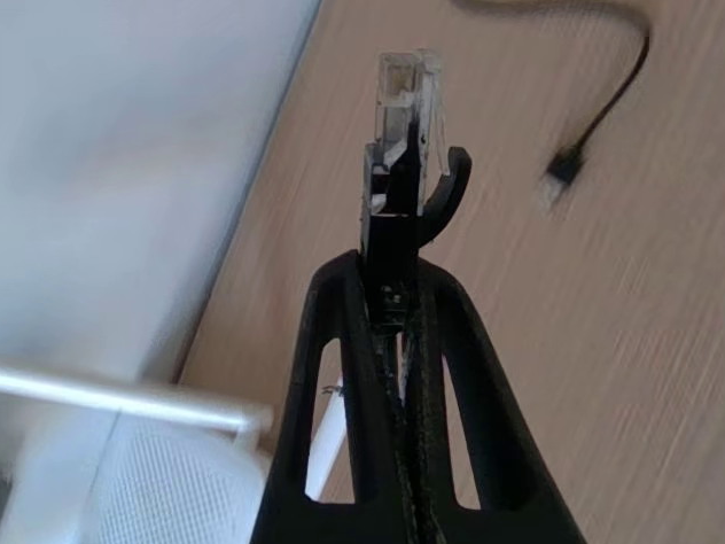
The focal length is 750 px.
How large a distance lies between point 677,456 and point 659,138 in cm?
15.5

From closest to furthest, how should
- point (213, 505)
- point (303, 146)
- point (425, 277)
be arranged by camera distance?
point (425, 277)
point (213, 505)
point (303, 146)

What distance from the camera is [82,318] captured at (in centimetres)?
43.0

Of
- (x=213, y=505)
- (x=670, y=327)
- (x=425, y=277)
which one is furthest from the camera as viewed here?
(x=213, y=505)

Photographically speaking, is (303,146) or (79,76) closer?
(79,76)

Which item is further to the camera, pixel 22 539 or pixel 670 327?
pixel 22 539

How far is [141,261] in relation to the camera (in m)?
0.454

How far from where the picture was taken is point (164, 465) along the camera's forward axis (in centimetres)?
43.5

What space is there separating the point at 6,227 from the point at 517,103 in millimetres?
283

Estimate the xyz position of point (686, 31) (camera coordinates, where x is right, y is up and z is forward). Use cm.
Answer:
(16.1, 11.9, 38.5)

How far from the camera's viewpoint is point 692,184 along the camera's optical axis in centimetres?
36.7

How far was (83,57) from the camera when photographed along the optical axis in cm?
38.6

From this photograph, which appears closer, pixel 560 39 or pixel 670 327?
pixel 670 327

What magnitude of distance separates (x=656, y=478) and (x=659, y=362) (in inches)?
2.12

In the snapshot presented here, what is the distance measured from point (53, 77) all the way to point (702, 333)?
342 millimetres

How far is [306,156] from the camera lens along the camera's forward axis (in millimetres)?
481

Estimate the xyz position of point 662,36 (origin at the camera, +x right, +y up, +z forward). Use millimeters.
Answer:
(151, 119, 391)

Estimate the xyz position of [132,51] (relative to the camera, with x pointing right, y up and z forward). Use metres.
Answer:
(-0.128, 0.122, 0.409)

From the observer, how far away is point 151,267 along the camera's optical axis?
460 mm

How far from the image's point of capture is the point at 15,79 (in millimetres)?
359

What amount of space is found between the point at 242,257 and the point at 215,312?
0.041 m

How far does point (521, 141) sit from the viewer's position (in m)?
0.414

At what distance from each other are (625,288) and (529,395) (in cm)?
7.1
